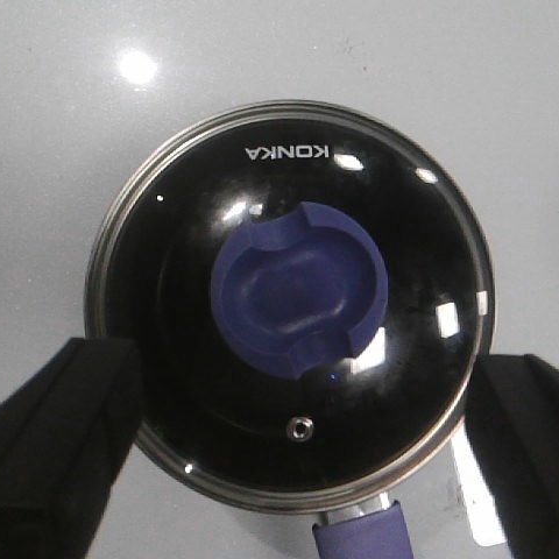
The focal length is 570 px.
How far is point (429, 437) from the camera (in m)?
0.238
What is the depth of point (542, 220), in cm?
34.4
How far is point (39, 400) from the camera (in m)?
0.084
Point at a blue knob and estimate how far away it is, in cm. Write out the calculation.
Location: (299, 278)
Edges: (216, 321), (382, 259)
Apparent size = sqrt((382 - 216)^2 + (321 - 259)^2) = 177 px
Real size: about 6.0 cm
Depth = focal length * real size / apparent size = 570 * 6.0 / 177 = 19.3 cm
